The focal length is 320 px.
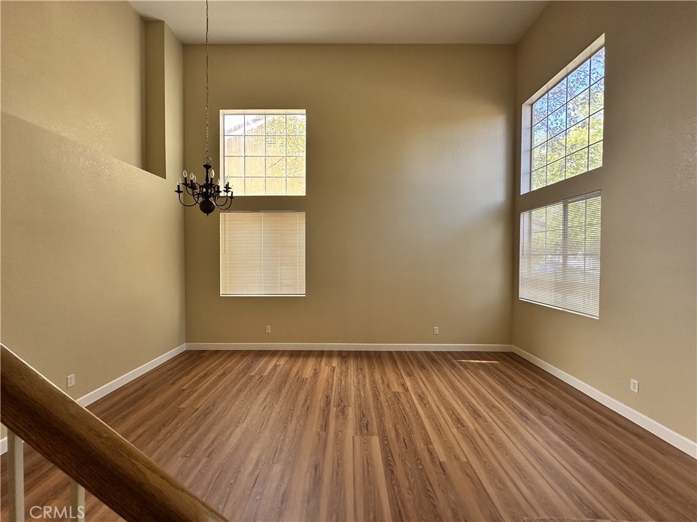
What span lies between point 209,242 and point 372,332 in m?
2.96

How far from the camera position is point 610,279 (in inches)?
123

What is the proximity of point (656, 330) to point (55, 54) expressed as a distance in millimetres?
5993

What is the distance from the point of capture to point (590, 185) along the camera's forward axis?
11.2 feet

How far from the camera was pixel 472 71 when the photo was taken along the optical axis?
493 cm

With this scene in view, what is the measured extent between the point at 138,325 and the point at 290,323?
2023 mm

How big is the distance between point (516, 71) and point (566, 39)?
111 centimetres

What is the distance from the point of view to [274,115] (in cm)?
514

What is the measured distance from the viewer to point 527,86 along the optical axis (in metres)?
4.64

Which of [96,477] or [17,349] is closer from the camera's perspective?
[96,477]

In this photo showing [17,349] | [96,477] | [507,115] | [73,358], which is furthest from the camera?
[507,115]

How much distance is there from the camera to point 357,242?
16.4 ft

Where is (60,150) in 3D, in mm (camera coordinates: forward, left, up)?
(2871, 2620, 1008)

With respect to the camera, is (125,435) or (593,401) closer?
(125,435)

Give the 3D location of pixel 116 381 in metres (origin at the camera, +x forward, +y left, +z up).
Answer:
(3.49, 2.57, -1.34)

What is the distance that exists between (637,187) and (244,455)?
4.04 metres

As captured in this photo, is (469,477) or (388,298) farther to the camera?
(388,298)

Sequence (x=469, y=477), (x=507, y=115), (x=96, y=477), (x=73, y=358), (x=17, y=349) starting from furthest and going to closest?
(x=507, y=115)
(x=73, y=358)
(x=17, y=349)
(x=469, y=477)
(x=96, y=477)

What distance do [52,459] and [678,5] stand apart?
14.3 feet

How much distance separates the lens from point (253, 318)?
502 centimetres

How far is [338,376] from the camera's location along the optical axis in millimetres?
3852

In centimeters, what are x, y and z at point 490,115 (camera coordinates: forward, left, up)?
(495, -223, 229)

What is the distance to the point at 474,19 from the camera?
439 cm
